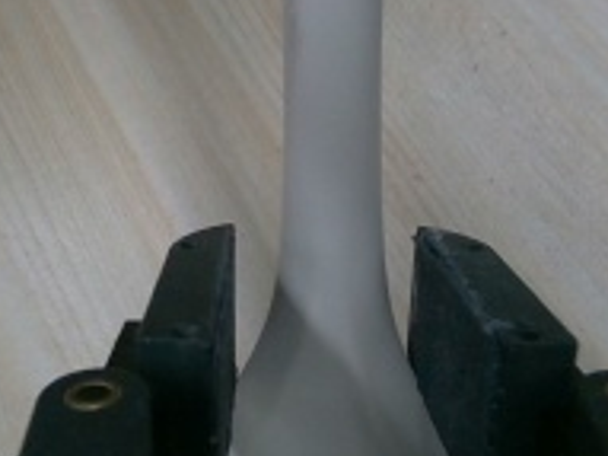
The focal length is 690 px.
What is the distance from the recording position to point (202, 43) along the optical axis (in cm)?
15.3

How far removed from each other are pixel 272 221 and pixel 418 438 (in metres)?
0.050

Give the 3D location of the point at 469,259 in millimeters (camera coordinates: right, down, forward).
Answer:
(21, 4, 91)

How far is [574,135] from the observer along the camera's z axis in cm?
13.8

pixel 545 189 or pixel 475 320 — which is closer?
pixel 475 320

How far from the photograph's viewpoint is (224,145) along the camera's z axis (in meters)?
0.145

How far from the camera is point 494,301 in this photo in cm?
8.0

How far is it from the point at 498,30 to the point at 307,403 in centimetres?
8.8

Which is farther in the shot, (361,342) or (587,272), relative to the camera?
(587,272)

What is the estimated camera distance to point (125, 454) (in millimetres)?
60

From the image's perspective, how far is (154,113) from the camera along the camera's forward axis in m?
0.149

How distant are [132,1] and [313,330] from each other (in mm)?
93

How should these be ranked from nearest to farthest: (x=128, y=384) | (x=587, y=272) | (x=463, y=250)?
(x=128, y=384)
(x=463, y=250)
(x=587, y=272)

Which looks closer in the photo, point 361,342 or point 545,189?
point 361,342

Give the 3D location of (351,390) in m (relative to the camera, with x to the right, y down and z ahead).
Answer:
(0.007, 0.025, 0.106)

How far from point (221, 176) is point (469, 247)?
64 millimetres

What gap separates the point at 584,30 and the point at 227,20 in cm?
7.5

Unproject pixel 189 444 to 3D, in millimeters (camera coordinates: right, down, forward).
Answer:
(-13, 24, 75)

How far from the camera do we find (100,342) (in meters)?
0.136

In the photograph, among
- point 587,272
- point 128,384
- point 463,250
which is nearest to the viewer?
point 128,384

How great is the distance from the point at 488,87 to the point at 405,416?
7.2 centimetres

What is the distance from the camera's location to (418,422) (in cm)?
10.2

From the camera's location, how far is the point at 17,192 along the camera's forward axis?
0.147 meters
